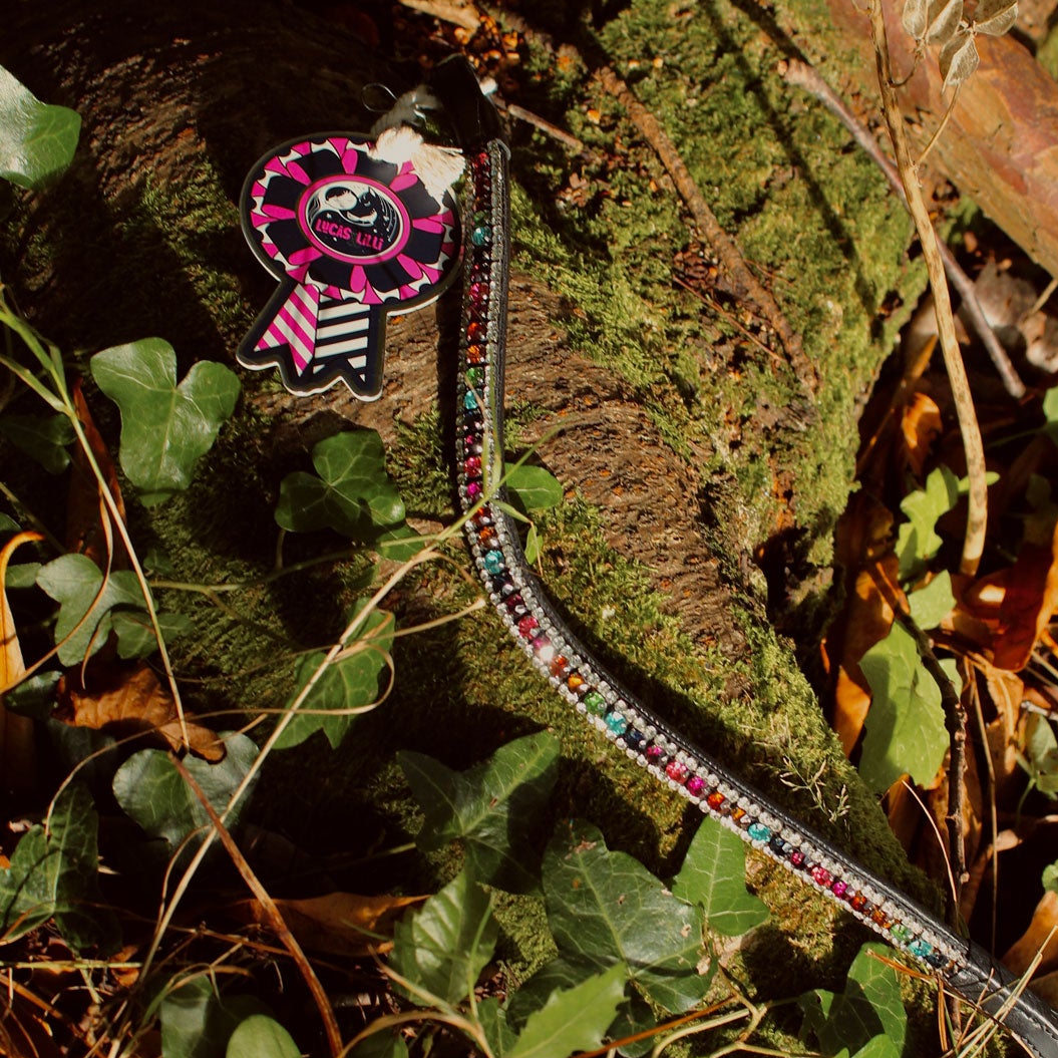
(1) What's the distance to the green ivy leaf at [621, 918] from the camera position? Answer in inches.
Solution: 16.0 inches
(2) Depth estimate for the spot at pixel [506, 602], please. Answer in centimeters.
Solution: 43.1 centimeters
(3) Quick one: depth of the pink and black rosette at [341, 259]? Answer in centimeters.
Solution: 46.3 centimeters
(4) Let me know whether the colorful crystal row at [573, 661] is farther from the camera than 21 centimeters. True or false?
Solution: true
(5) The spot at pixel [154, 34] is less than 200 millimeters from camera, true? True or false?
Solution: false
